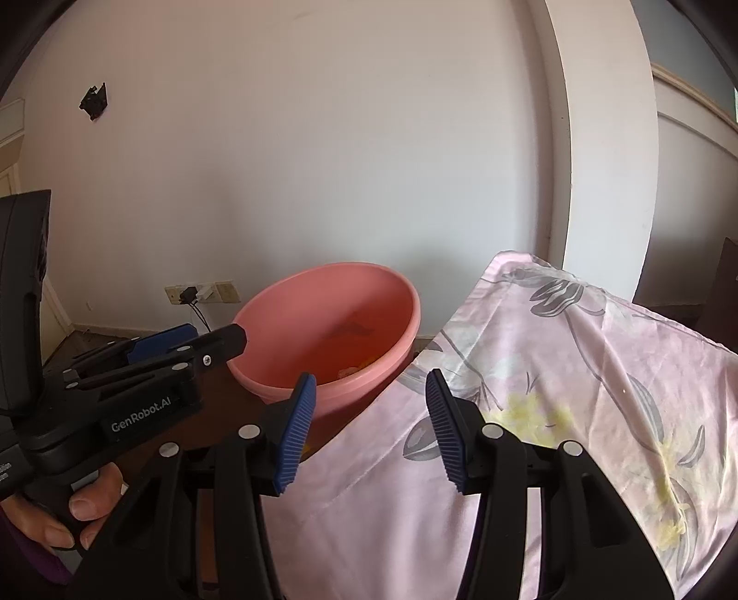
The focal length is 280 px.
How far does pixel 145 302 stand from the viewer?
111.6cm

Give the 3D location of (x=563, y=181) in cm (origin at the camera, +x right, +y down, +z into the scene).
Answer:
(42.0, -26.8, 47.2)

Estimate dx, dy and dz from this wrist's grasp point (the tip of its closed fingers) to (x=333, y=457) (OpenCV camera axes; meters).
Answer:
(-0.029, 0.079, 0.063)

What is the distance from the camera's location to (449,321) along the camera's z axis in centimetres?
29.9

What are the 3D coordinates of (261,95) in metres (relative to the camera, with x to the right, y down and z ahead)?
(-0.275, -0.526, 0.532)

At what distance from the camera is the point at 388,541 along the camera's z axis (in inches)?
5.32

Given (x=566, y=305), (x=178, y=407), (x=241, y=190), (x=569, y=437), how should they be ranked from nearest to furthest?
1. (x=178, y=407)
2. (x=569, y=437)
3. (x=566, y=305)
4. (x=241, y=190)

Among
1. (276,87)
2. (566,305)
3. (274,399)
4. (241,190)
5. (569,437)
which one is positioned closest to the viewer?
(569,437)

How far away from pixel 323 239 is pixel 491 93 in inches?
22.65

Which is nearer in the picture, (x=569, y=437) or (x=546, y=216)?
(x=569, y=437)

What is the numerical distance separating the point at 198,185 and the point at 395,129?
614 mm

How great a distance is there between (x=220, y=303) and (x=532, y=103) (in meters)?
1.162

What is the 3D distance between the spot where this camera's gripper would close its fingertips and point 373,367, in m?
0.100

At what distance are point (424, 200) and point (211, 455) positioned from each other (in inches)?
26.46

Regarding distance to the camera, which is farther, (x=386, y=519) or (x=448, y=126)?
(x=448, y=126)

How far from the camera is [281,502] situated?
156 mm

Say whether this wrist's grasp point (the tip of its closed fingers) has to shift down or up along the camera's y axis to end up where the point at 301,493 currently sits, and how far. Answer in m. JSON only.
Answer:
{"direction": "down", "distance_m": 0.097}

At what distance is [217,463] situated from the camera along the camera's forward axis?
0.061m

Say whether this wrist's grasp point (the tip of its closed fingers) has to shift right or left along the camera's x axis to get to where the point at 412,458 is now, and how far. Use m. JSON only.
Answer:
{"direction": "right", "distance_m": 0.030}

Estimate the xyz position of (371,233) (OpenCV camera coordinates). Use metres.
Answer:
(0.001, -0.184, 0.722)

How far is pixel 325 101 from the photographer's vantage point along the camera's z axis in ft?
1.752

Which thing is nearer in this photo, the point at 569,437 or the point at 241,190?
the point at 569,437

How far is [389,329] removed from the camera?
1.308 feet

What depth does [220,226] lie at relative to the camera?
78.9 centimetres

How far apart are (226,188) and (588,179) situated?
36.45 inches

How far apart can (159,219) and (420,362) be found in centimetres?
106.3

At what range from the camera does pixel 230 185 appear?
2.295 feet
